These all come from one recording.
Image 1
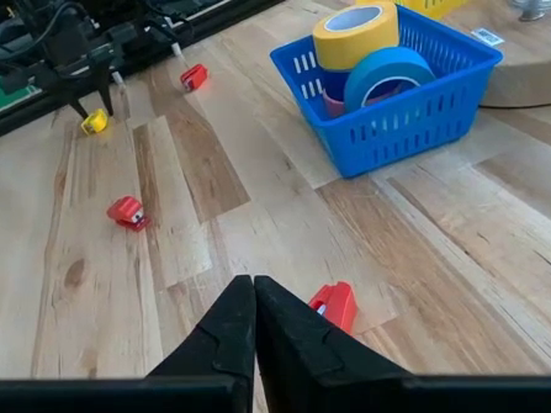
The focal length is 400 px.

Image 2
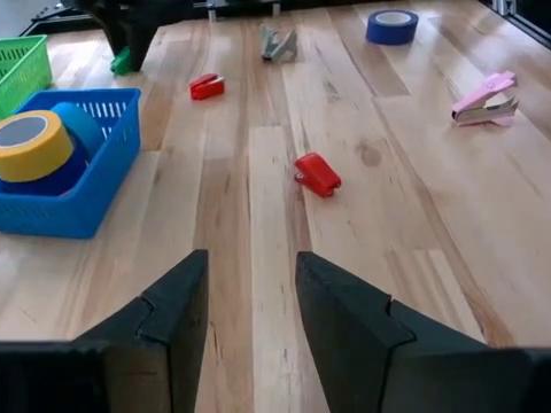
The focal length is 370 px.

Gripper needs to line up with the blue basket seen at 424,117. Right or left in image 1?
Right
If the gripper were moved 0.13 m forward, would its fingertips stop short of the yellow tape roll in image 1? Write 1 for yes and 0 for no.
1
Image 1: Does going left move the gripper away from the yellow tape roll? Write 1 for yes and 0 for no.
1
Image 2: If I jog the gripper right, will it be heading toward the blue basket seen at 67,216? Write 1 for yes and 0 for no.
0
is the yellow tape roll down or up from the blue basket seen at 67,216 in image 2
Up
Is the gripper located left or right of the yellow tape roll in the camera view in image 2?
Right
